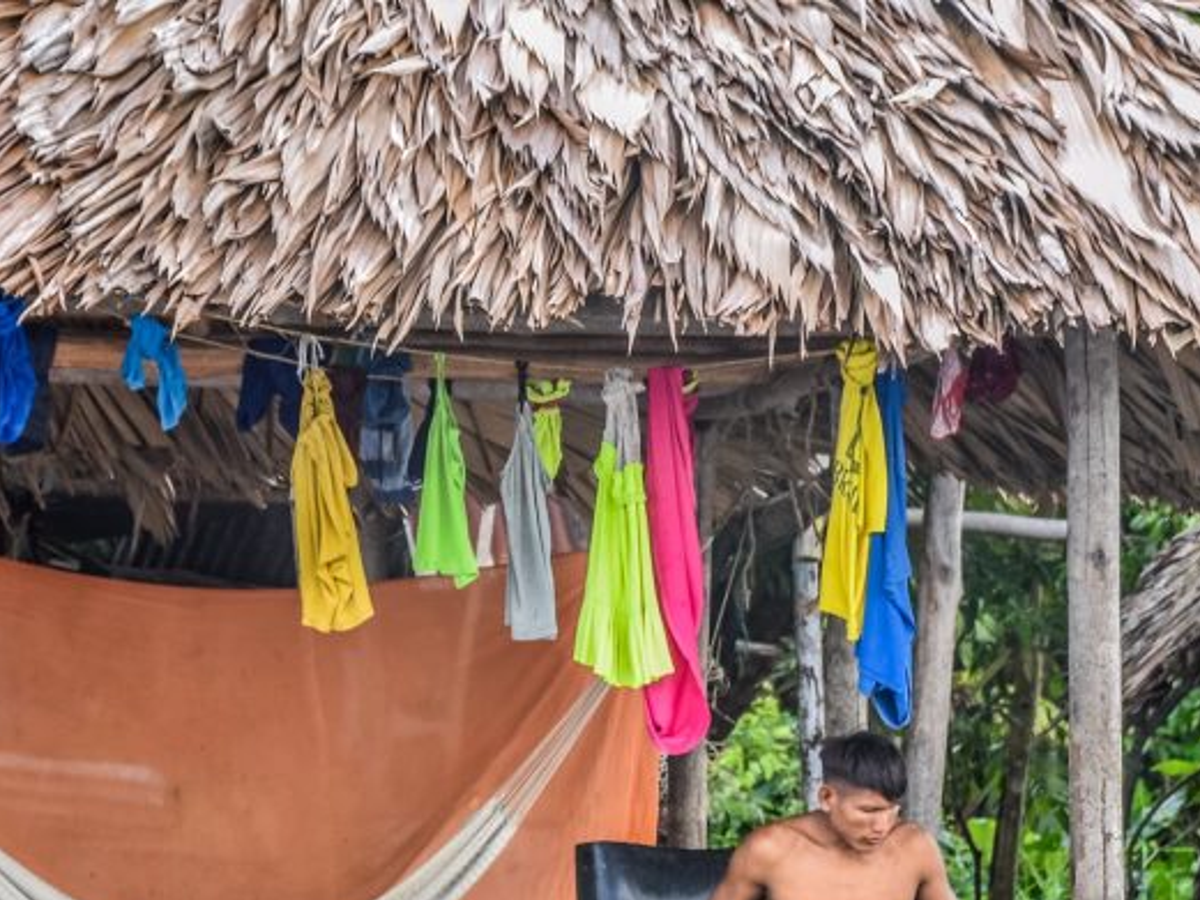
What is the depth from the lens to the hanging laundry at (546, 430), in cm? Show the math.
Edge pixels: (556, 380), (546, 480)
Physical span across the view ≈ 26.0 cm
Span in the image = sqrt((556 - 546)^2 + (480 - 380)^2) = 100 px
Focal length ≈ 6290 px
Depth = focal length * physical span / span in the image = 6290 * 26.0 / 100 = 1635.4 cm
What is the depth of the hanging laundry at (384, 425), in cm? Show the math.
Edge pixels: (385, 354), (388, 499)
Physical span across the view ≈ 36.4 cm
Span in the image = sqrt((388 - 385)^2 + (499 - 354)^2) = 145 px
Depth = focal length * physical span / span in the image = 6290 * 36.4 / 145 = 1579.0 cm
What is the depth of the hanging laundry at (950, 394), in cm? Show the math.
Edge pixels: (954, 348), (942, 441)
Physical span across the view ≈ 22.8 cm
Span in the image = sqrt((954 - 942)^2 + (441 - 348)^2) = 94 px
Depth = focal length * physical span / span in the image = 6290 * 22.8 / 94 = 1525.7 cm
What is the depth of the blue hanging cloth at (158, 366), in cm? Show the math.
Edge pixels: (138, 312), (168, 433)
Physical span across the view ≈ 29.8 cm
Span in the image = sqrt((168 - 138)^2 + (433 - 312)^2) = 125 px
Depth = focal length * physical span / span in the image = 6290 * 29.8 / 125 = 1499.5 cm
